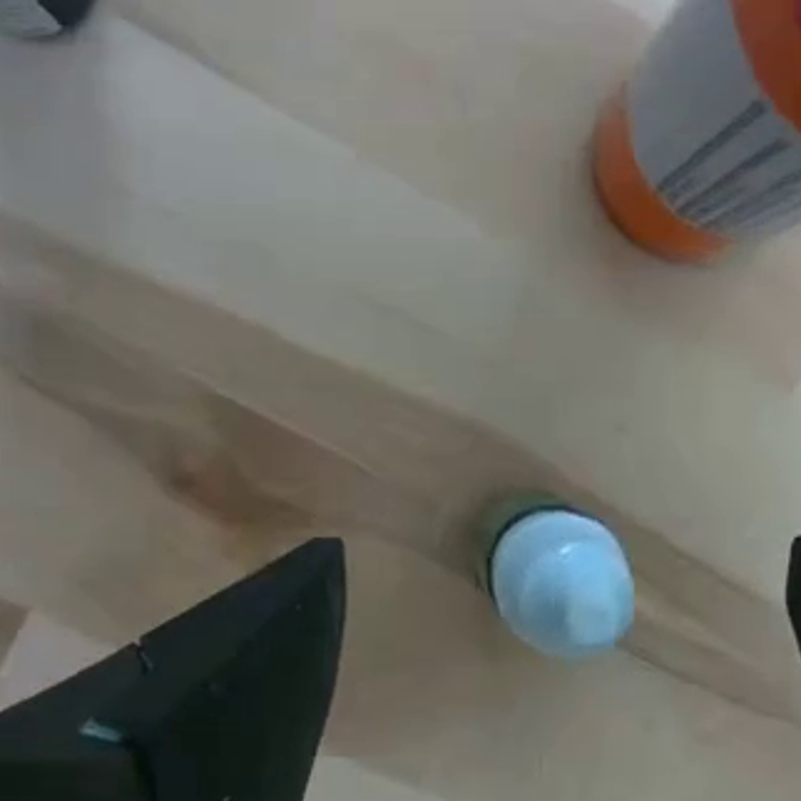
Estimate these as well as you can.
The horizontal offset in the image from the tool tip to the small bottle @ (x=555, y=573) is 5 mm left.
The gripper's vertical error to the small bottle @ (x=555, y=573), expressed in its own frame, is 6 mm up.
